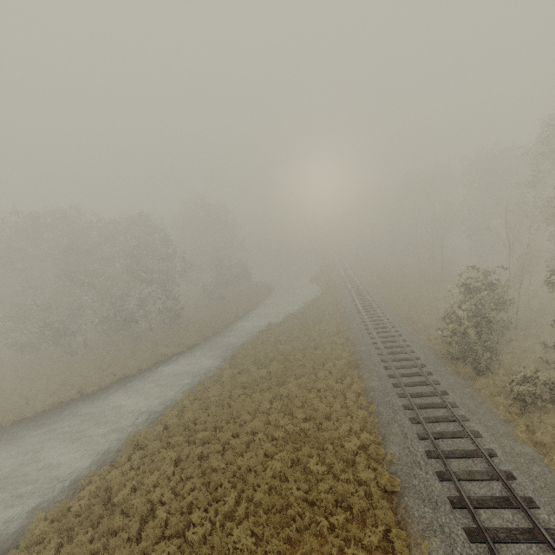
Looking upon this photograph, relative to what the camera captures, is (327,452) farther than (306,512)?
Yes

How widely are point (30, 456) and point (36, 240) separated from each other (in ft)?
71.9

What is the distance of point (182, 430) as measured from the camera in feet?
50.0

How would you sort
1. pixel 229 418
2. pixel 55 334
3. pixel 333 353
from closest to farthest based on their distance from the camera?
pixel 229 418 < pixel 333 353 < pixel 55 334

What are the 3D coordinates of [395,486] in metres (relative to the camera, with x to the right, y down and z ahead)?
(4.32, 7.67, 10.21)

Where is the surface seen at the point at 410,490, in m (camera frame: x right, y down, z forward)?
(4.80, 7.67, 10.00)

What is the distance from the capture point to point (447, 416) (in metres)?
12.9

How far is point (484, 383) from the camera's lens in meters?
15.1

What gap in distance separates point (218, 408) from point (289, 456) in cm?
599

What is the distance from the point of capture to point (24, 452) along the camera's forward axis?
16641 mm

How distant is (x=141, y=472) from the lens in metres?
13.4

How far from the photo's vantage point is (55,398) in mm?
21188

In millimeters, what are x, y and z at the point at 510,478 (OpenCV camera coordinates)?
(8102, 6986, 9656)

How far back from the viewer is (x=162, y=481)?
40.5 ft

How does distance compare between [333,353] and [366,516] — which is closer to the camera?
[366,516]

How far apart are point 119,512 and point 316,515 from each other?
8176 millimetres

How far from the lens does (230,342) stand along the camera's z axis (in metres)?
28.7

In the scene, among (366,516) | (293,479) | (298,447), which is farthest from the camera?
(298,447)

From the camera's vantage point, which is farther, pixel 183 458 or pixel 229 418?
pixel 229 418

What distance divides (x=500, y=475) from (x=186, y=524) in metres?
11.5

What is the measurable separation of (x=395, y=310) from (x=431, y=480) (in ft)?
66.6
